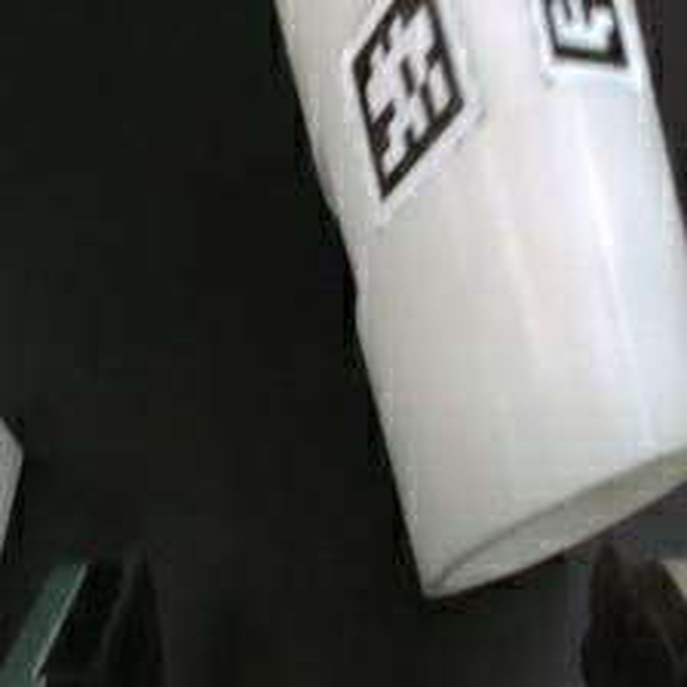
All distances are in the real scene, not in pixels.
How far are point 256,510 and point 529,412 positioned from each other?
3.04 inches

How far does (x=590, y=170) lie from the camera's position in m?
0.085

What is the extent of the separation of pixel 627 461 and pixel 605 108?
36 mm

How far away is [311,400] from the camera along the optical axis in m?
0.142

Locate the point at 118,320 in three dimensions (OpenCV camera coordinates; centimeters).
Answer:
(-7.0, -0.3, 14.7)

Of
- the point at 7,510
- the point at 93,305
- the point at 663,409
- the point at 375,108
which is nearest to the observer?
the point at 663,409

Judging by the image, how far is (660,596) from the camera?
72 millimetres

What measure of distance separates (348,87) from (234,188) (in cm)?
7.2

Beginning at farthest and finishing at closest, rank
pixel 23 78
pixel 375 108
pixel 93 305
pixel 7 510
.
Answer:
1. pixel 23 78
2. pixel 93 305
3. pixel 7 510
4. pixel 375 108

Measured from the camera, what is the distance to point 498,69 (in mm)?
88

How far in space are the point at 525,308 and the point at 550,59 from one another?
2.7cm

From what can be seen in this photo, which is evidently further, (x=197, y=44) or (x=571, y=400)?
(x=197, y=44)

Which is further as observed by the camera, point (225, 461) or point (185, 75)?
point (185, 75)

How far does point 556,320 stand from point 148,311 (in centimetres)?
11.8

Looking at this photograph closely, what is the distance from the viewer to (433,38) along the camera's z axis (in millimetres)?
93

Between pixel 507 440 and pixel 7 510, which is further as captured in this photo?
pixel 7 510

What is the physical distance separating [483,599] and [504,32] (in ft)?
0.262

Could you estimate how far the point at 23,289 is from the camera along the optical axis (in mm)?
149

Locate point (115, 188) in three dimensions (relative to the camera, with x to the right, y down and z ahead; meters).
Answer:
(-0.078, -0.028, 0.163)

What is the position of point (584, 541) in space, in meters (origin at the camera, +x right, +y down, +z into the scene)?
(0.063, 0.031, 0.130)

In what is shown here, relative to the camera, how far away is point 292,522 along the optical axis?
13.1 centimetres

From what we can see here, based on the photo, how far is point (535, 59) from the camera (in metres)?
0.087

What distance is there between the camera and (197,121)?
6.87 inches
